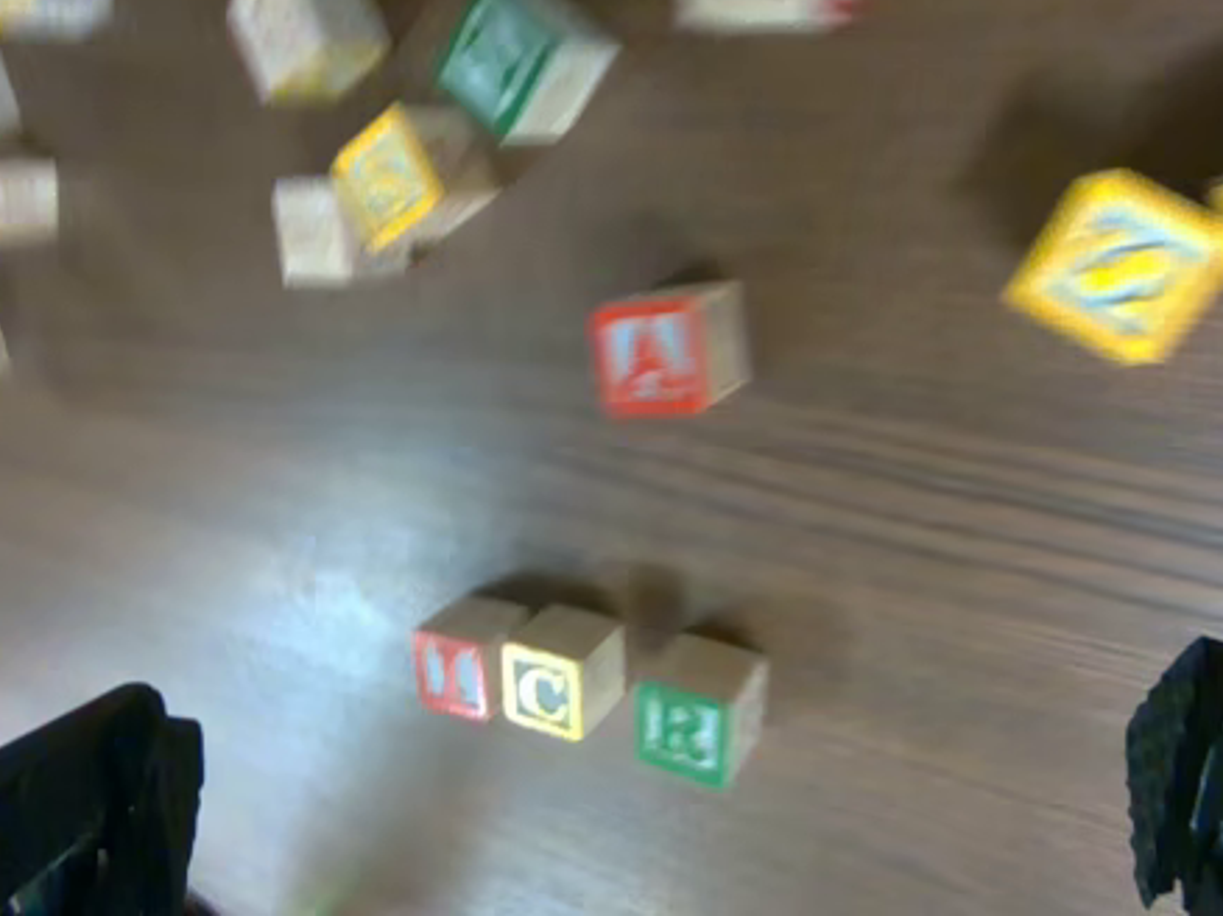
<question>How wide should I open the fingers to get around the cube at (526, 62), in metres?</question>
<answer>~0.040 m.</answer>
